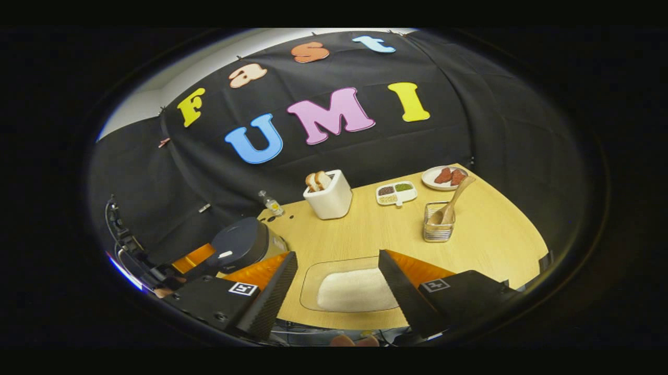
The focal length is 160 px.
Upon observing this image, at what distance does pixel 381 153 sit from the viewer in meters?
0.757

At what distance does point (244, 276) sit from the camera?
3.50 inches

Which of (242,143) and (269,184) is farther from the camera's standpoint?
(269,184)

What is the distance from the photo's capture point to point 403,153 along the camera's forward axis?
74.1 centimetres

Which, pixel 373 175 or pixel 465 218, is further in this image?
pixel 373 175

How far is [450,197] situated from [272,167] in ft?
2.954

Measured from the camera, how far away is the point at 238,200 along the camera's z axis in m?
0.936

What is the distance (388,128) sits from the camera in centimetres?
66.5

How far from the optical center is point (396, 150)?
2.413ft

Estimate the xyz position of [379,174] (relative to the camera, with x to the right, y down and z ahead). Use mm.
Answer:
(247, -157, 834)

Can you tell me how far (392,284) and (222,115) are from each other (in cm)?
110.0

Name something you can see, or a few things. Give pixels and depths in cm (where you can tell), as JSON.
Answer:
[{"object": "wire chopstick holder", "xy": [437, 223]}, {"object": "white toaster", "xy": [327, 197], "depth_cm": 56.9}, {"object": "cooker", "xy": [242, 240], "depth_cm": 39.9}, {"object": "divided condiment dish", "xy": [396, 192], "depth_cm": 60.2}, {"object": "small bottle", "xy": [271, 204], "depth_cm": 78.5}, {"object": "small pale button", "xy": [225, 254]}]

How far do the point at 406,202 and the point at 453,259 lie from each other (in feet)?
1.034

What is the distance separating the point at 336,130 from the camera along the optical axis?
0.695 meters

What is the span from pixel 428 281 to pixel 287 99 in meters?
0.851

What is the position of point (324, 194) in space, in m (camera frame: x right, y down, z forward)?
(-0.035, -0.024, 0.560)

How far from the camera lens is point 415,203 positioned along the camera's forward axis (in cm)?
51.5

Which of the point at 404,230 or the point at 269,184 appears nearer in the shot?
the point at 404,230
